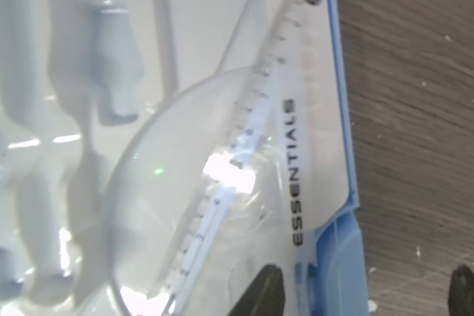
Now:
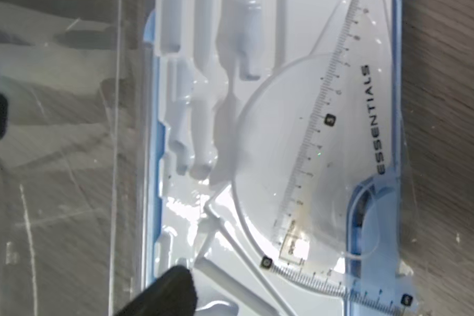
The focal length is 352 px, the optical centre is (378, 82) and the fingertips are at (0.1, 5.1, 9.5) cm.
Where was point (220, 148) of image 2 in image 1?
[84, 241]
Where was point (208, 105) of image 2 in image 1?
[48, 180]
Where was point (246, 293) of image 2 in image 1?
out of view
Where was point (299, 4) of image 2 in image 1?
[191, 2]
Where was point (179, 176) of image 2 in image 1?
[2, 302]
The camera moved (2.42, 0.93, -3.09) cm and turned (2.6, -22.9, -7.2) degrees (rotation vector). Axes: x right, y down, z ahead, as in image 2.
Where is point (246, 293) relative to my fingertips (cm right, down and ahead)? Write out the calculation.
In image 1: out of view, so can't triangulate
Depth ≈ 13.9 cm
Right of the camera ≈ -5.2 cm
Down from the camera ≈ 7.8 cm
Offset = (right, down, depth) − fingertips = (-5.2, 7.8, 13.9) − (0.1, 5.1, 9.5) = (-5.3, 2.7, 4.4) cm
If I closed now, would that point be between the fingertips? no
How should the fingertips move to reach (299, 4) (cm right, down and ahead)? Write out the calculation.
In image 1: (191, 2)
Lens distortion: small
Corrected for the turn = (191, 2) rotated by (-2.6, 22.9, 7.2) degrees = (356, 15)
Disparity in x = 356 − 299 = 57 px
Pixels from centre = 356 − 378 = -22 px
Depth = (focal length × move right − pixels from centre × move ahead) ÷ disparity = (352 × 2.42 − (-22) × (-3.09)) ÷ 57 = (851.84 − 67.98) ÷ 57 = 783.86 ÷ 57 = 13.8 cm
Right of the camera ≈ -3.1 cm
Down from the camera ≈ -2.8 cm
Offset = (right, down, depth) − fingertips = (-3.1, -2.8, 13.8) − (0.1, 5.1, 9.5) = (-3.2, -7.9, 4.3) cm
If I closed now, would that point be between the fingertips? no
